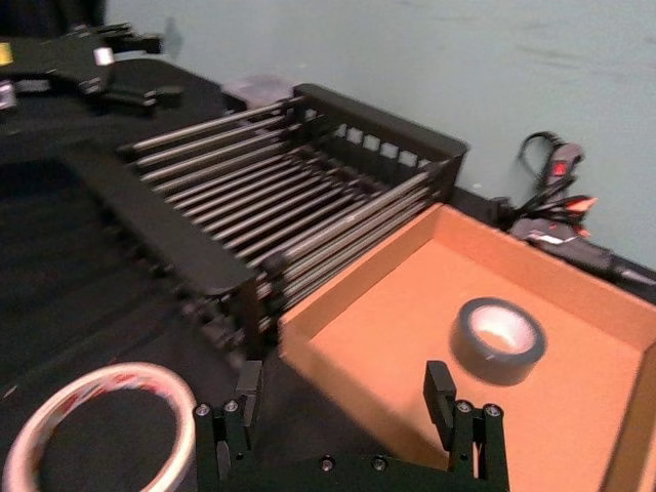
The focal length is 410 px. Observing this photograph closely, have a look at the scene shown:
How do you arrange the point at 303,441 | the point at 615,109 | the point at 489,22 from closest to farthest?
the point at 303,441 < the point at 615,109 < the point at 489,22

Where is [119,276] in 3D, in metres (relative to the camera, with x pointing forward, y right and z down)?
(0.328, -0.173, 0.020)

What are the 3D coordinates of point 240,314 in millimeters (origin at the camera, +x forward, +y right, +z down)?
(222, -50, 34)

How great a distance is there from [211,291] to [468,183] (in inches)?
14.49

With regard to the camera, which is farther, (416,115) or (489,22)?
(416,115)

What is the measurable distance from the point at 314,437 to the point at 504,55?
0.379 metres

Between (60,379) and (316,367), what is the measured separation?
16.2cm

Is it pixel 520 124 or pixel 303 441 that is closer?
pixel 303 441

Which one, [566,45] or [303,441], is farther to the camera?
[566,45]

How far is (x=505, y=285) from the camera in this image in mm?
352

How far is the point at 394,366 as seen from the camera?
0.279 meters

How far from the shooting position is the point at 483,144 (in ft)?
1.449

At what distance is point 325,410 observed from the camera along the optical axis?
250mm

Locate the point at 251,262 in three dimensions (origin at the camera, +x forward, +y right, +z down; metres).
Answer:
(0.329, -0.064, 0.009)

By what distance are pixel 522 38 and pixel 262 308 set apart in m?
0.341

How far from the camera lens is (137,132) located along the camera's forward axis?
540mm

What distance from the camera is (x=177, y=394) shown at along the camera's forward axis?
0.790 feet

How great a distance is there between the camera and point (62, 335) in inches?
11.01

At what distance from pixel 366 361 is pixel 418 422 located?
53mm

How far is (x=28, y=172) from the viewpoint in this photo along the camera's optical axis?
44.3 centimetres

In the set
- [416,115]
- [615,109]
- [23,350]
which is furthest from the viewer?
[416,115]

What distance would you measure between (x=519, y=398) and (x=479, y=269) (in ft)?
0.424

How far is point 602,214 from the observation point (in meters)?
0.389
